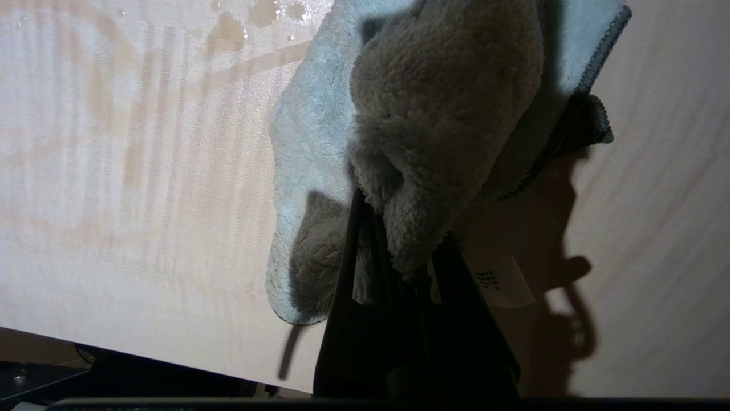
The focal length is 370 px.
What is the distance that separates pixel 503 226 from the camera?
191 mm

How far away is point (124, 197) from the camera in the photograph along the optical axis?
0.20m

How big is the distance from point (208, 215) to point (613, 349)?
9.81 inches

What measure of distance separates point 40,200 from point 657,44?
1.059ft

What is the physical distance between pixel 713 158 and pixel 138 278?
31.5cm

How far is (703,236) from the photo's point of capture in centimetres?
18.5

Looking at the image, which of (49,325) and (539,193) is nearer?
(539,193)

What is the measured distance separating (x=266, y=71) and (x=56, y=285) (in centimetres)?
19.7

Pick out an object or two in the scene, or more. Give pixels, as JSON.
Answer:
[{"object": "cloth", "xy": [433, 114]}, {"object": "label", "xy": [501, 283]}]

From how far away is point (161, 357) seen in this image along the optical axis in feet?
0.81

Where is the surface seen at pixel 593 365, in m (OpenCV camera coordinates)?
(0.139, 0.097, 0.222)

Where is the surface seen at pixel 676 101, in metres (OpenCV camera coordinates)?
(0.139, -0.047, 0.163)

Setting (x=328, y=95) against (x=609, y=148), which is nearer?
(x=328, y=95)

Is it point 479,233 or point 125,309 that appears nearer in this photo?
point 479,233

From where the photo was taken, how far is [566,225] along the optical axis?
18.9 cm

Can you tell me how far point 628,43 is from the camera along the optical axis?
0.16 meters

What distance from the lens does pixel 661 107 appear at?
16.4 cm

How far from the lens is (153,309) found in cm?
23.2
